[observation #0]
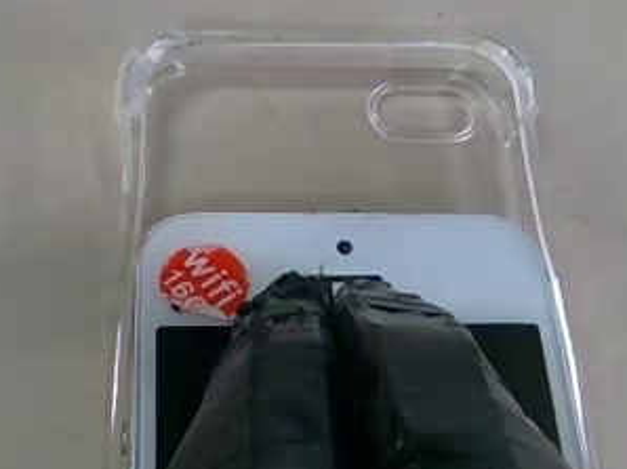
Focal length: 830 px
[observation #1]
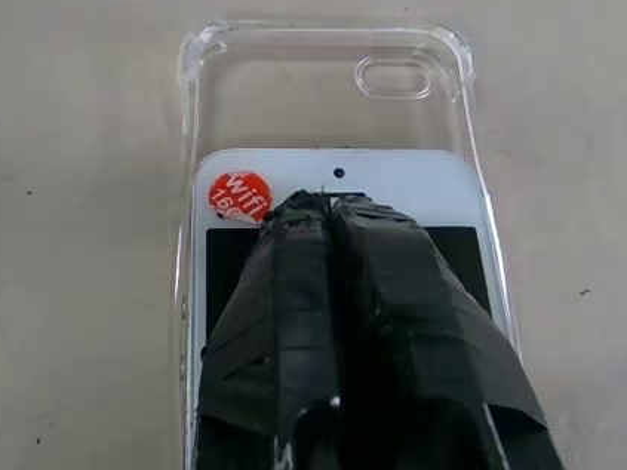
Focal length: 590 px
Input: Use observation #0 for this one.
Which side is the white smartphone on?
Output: right
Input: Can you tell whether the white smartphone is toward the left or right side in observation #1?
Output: right
